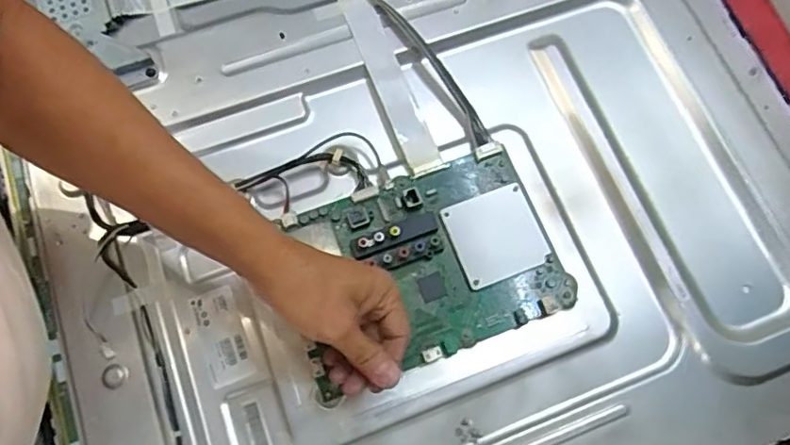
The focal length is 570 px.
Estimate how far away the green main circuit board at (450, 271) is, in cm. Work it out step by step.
Opposite edges: (298, 228), (501, 148)
Physical span ≈ 18.1 cm
Span in the image = √((501 − 298)² + (228 − 148)²) = 218 px
Depth = focal length × physical span ÷ span in the image = 570 × 18.1 ÷ 218 = 47.3 cm
